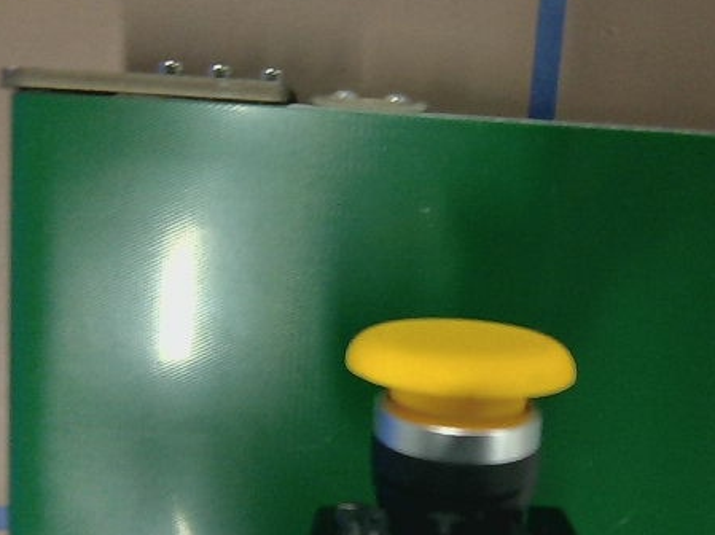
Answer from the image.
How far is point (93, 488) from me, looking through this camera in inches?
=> The camera is 8.1 inches from point (93, 488).
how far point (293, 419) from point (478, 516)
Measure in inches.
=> Just about 3.3 inches.
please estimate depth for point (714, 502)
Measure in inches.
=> Point (714, 502) sits about 7.8 inches away.
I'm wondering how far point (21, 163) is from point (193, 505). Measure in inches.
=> Just about 4.0 inches.
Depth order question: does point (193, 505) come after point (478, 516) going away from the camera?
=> Yes.
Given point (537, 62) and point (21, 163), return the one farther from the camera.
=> Point (537, 62) is more distant.
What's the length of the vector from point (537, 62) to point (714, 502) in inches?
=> approx 5.8 inches
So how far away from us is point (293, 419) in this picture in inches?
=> It's 7.9 inches away.
